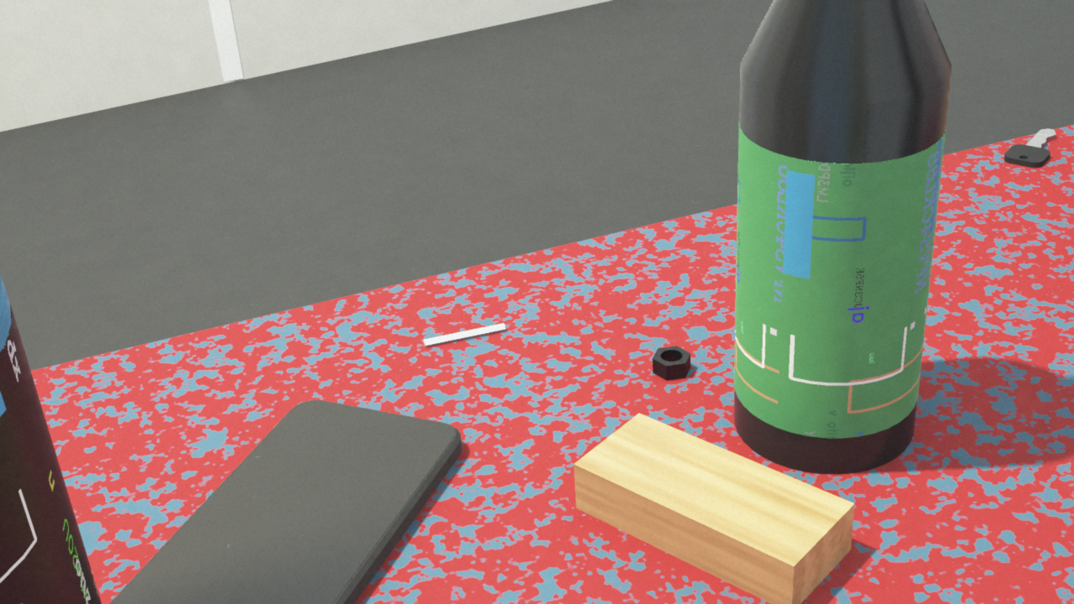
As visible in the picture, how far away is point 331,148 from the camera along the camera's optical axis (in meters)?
2.30

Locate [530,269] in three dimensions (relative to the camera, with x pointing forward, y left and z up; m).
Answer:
(0.570, 0.003, 0.014)

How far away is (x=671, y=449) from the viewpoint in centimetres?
42.1

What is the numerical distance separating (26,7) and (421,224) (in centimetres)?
94.8

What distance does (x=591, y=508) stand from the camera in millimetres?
421

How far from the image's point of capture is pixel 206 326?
1.78m

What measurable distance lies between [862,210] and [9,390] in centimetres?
24.7

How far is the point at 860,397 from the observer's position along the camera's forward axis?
0.42 meters

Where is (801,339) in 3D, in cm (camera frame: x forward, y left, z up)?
(41.1, -8.4, -1.2)

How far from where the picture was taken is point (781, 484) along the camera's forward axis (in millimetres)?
402

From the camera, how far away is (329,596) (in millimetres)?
385

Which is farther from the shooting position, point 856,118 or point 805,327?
point 805,327

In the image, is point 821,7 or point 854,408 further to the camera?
point 854,408

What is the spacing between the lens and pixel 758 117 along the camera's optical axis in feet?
1.27

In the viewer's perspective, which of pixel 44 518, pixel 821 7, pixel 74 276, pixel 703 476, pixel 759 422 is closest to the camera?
pixel 44 518

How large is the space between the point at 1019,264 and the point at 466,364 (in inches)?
9.38

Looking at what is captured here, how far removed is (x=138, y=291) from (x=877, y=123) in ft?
5.42

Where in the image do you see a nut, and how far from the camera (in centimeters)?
[671,362], 48.6 centimeters
